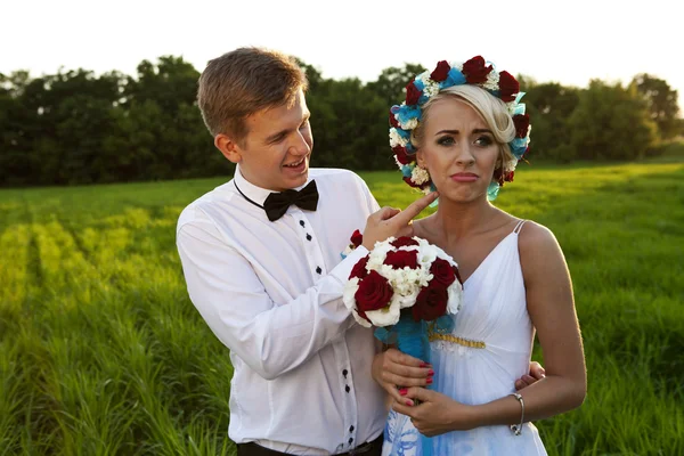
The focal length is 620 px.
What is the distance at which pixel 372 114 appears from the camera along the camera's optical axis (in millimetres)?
59625

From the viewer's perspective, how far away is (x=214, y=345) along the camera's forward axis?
5883 mm

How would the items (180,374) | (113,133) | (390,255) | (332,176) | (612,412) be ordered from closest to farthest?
1. (390,255)
2. (332,176)
3. (612,412)
4. (180,374)
5. (113,133)

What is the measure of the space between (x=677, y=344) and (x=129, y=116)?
199 feet

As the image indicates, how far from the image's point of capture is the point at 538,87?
78625mm

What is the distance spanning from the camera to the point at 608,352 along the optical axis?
545 centimetres

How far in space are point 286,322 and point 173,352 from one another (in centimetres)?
378

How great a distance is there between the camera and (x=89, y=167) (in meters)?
59.1

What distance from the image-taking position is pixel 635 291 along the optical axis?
6.83 metres

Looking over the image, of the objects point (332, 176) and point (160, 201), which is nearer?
point (332, 176)

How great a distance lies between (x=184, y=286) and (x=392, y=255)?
625 cm

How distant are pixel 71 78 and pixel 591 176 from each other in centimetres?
5540

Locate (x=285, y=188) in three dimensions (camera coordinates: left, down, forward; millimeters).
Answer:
(250, -174, 2732)

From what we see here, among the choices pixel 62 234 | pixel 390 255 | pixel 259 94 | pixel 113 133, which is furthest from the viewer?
pixel 113 133

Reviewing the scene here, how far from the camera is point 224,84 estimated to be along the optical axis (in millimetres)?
2574

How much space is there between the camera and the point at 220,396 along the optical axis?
4.69 meters

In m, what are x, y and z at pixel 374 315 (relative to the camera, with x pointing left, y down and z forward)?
(-0.11, 0.29, 2.08)

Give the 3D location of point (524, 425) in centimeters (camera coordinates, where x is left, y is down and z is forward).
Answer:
(-73, 79, 248)

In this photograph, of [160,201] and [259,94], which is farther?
[160,201]

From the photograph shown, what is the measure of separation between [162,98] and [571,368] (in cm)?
6687

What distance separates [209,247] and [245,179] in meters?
0.37

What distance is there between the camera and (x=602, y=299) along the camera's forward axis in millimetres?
6539

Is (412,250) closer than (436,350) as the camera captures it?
Yes
